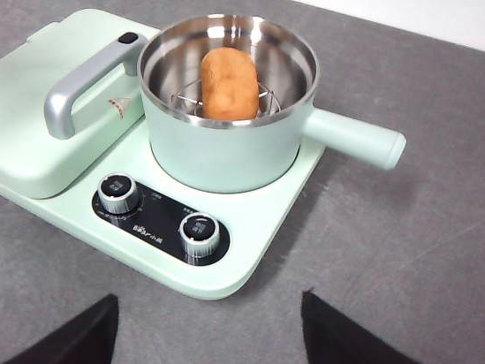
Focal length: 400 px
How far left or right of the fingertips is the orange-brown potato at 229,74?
For the orange-brown potato at 229,74: 1.6cm to the right.
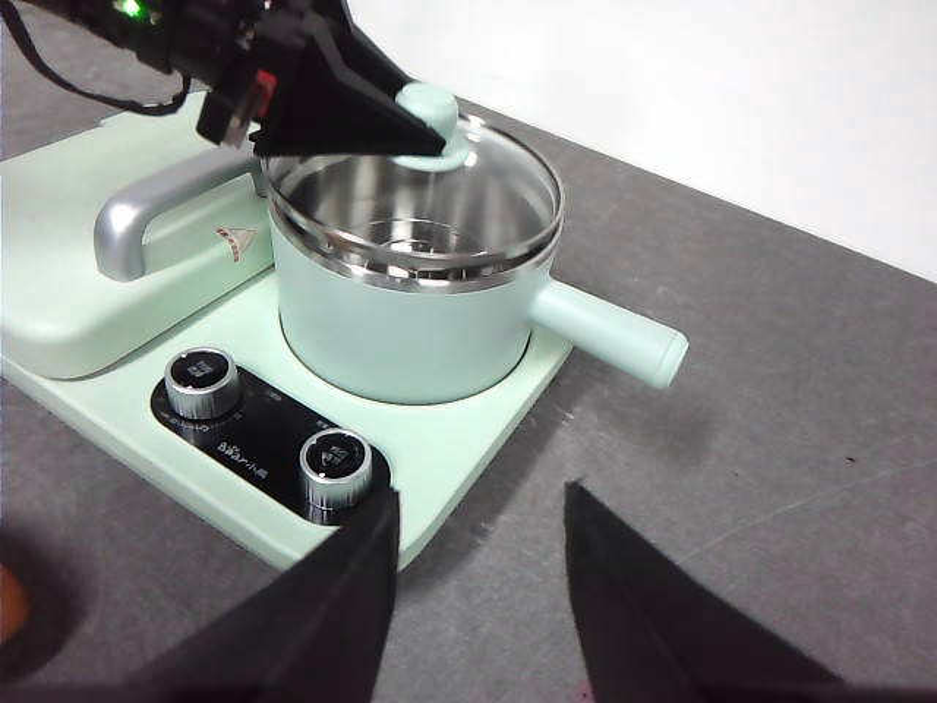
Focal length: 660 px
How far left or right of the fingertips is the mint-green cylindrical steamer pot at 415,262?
For the mint-green cylindrical steamer pot at 415,262: 3.0cm to the left.
